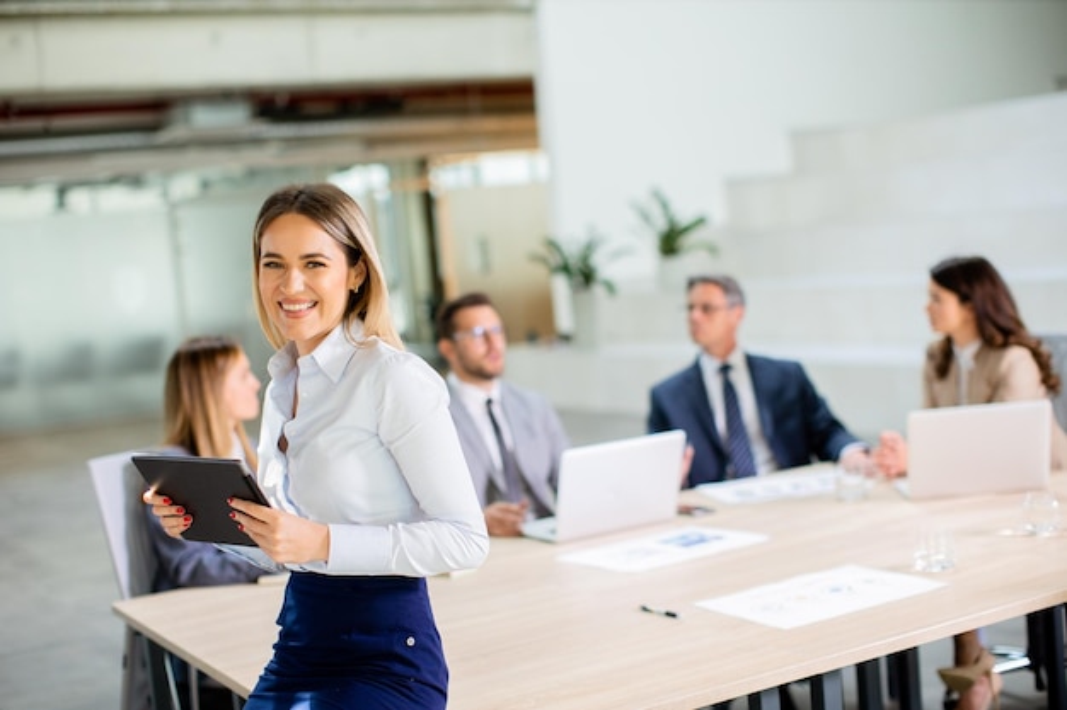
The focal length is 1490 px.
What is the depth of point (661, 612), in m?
3.017
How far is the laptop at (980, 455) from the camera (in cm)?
394.5
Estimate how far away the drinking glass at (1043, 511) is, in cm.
348.4
